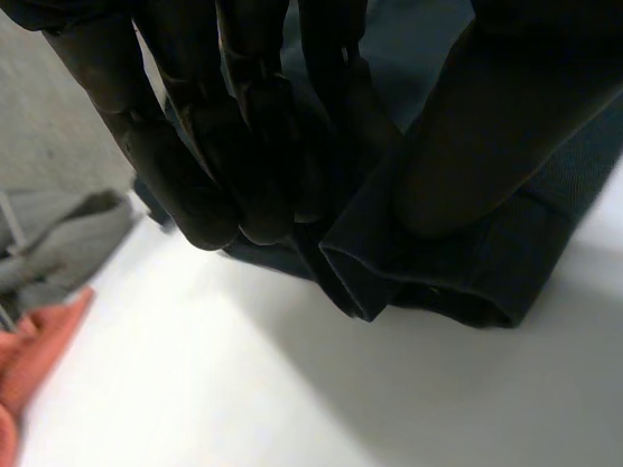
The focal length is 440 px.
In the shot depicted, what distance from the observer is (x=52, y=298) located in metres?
0.421

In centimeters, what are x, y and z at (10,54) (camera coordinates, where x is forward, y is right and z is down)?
(50.9, -34.4, -20.5)

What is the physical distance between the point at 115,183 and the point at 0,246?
7.18 inches

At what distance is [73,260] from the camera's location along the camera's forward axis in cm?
40.3

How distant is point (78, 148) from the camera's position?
1.867 feet

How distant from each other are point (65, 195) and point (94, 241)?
0.291 feet

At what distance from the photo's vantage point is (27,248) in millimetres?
404

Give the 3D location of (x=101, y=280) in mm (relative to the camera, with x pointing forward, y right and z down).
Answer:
(384, -184, 41)

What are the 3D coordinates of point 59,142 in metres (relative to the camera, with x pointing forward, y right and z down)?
(0.557, -0.317, -0.114)

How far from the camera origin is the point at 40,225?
0.421 m

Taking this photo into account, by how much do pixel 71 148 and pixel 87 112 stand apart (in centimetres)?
5.1

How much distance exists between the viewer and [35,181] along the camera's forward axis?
0.555m

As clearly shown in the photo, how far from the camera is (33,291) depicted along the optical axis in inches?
16.67

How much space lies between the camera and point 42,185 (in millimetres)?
559

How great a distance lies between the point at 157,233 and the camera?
1.215 feet

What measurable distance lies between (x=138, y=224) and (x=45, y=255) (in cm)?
8.9
